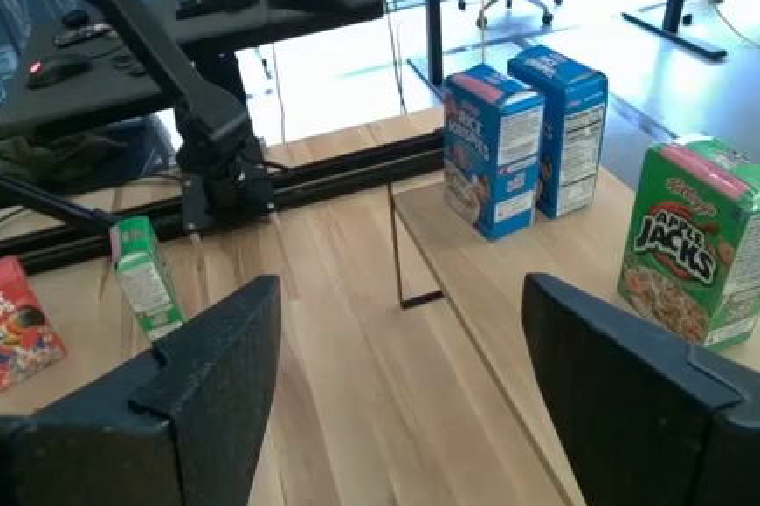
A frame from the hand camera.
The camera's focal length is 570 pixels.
> Measured against the blue box at 493,109, does the green cereal box at 722,206 sit left or right in the frame?
Right
> Image-space vertical direction needed to move the blue box at 493,109 onto the green cereal box at 722,206: up or down?
Down
